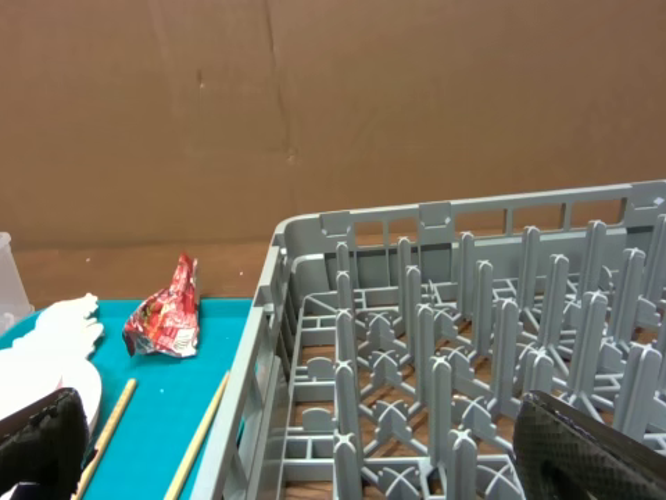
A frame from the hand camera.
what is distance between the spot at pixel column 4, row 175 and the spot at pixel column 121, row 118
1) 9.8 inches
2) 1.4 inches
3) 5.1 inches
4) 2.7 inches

1)

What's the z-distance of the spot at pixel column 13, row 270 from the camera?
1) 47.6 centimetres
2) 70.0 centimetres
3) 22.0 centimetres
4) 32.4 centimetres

1)

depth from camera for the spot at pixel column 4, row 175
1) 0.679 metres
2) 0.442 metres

1)

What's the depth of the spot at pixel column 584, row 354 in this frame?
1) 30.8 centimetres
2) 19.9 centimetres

1)

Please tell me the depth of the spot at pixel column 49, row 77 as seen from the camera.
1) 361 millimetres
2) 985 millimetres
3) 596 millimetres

3)

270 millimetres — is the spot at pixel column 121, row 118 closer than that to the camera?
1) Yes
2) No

2)

